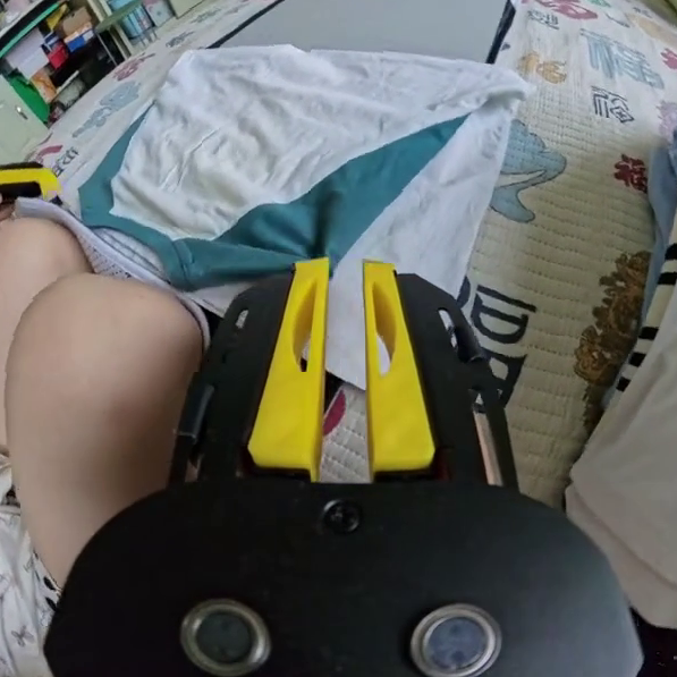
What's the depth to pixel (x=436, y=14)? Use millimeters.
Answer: 289 millimeters.
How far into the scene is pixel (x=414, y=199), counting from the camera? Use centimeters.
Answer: 21.9 centimeters.
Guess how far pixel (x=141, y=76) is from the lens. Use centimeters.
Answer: 44.8 centimeters.
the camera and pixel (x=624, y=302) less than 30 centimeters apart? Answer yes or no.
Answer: Yes.
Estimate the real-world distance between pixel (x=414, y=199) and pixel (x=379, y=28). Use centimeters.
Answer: 31.3 centimeters.
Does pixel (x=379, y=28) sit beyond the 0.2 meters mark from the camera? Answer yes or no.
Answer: Yes.
